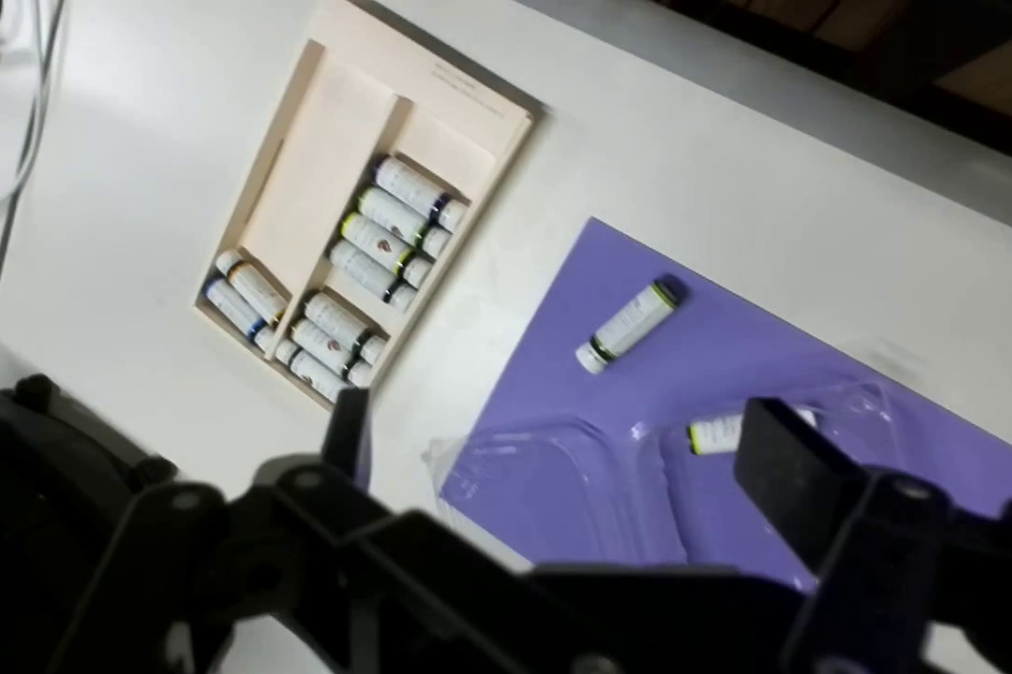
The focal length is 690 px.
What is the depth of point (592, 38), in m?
0.471
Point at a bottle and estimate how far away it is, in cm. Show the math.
Location: (629, 327)
Edges: (583, 366), (671, 288)
Span in pixels = sqrt((671 - 583)^2 + (366 - 288)^2) = 118 px
True span: about 8.1 cm
Distance from the camera = focal length * true span / span in pixels = 690 * 8.1 / 118 = 47.4 cm
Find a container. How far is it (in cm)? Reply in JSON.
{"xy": [704, 509], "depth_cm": 49.5}
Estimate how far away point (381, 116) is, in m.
0.536
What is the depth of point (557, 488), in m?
0.536
